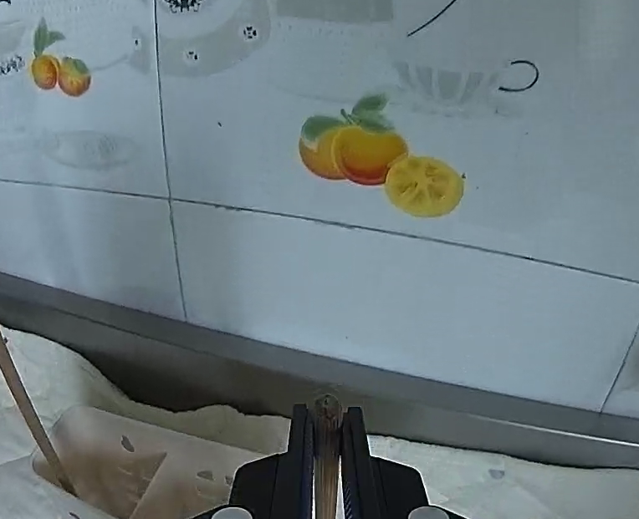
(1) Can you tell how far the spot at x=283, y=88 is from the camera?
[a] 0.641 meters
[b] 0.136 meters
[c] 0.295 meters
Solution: [c] 0.295 meters
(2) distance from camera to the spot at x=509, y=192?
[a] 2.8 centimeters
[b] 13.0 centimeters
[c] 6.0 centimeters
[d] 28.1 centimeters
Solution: [d] 28.1 centimeters
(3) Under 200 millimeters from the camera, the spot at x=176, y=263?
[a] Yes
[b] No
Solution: [b] No
